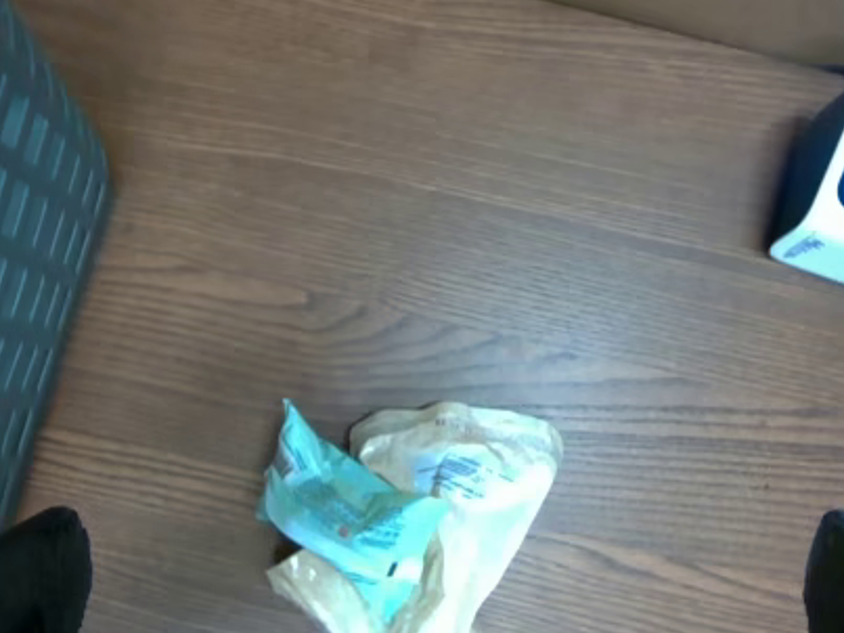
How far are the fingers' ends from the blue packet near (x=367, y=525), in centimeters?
29.1 cm

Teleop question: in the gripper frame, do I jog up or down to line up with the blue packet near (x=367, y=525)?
down

